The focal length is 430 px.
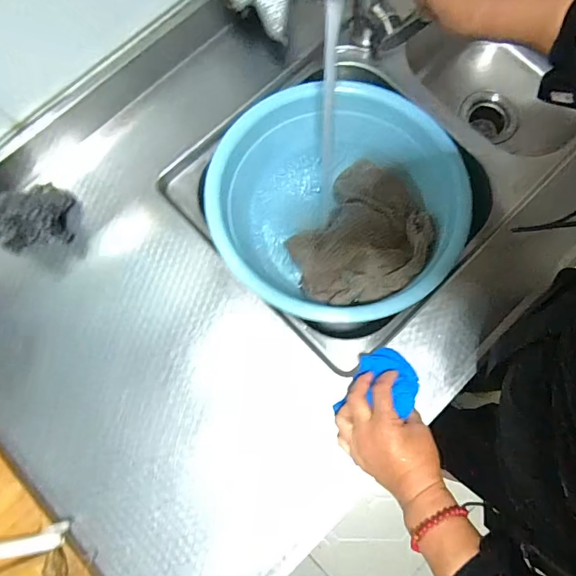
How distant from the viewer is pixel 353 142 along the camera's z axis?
2.208 ft

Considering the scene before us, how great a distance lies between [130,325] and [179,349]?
2.80 inches

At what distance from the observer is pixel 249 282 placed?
0.558 meters

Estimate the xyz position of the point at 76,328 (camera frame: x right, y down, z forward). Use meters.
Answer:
(-0.259, 0.053, 0.574)

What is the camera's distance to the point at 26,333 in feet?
1.911

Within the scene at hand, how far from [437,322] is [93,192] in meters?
0.482

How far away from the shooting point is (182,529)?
49.9 centimetres

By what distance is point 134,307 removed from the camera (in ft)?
1.873

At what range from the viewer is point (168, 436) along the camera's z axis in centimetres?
52.5

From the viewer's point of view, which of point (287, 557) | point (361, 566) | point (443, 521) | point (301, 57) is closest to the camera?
point (443, 521)

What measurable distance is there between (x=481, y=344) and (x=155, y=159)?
50.0 centimetres

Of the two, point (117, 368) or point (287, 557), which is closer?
point (287, 557)

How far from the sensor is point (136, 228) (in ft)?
1.947

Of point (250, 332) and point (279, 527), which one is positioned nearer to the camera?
point (279, 527)

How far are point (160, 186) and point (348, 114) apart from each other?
0.293m

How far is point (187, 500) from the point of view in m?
0.508

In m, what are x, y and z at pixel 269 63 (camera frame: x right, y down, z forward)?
(-0.022, -0.322, 0.639)

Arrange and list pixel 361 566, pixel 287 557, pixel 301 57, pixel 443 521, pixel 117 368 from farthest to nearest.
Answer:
pixel 361 566 > pixel 301 57 > pixel 117 368 > pixel 287 557 > pixel 443 521

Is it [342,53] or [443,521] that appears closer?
[443,521]

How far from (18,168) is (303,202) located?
384 millimetres

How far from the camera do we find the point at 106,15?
0.555m

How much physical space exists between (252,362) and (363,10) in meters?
0.504

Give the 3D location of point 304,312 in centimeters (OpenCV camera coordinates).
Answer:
(2.4, 3.1, 53.5)
